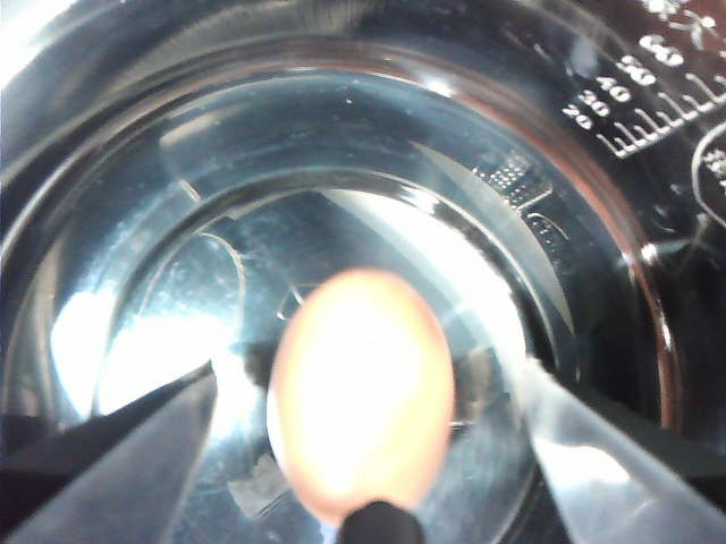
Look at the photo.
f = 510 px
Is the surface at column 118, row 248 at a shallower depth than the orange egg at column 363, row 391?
No
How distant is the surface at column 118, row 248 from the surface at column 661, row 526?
127 mm
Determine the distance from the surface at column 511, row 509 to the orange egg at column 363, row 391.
68 mm
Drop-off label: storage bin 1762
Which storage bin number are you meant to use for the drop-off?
The drop-off is storage bin 1762.
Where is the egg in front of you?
The egg is inside a round, shiny container.
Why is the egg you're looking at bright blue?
The egg isn't blue; it is orange-tan with a bright white glare on it.
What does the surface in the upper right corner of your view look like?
It is dark and glossy, with pale printed numbers and tick marks.
